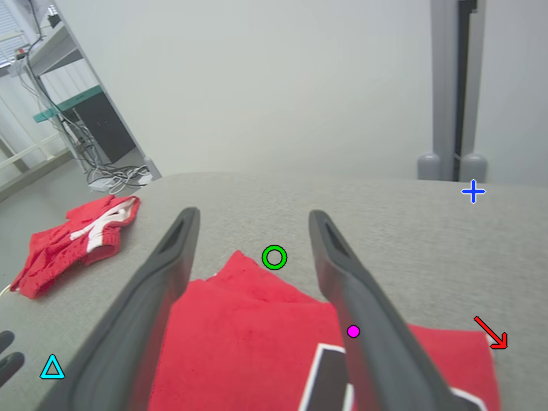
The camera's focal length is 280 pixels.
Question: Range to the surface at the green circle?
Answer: approx. 28.3 centimeters

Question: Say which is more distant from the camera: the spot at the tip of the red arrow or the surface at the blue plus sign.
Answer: the surface at the blue plus sign

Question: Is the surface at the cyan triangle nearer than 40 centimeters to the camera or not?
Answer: yes

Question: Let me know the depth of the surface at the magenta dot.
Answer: approx. 7.1 centimeters

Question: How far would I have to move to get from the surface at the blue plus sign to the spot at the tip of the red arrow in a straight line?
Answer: approx. 18.7 centimeters

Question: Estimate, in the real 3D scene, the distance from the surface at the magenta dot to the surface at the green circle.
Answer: approx. 21.4 centimeters

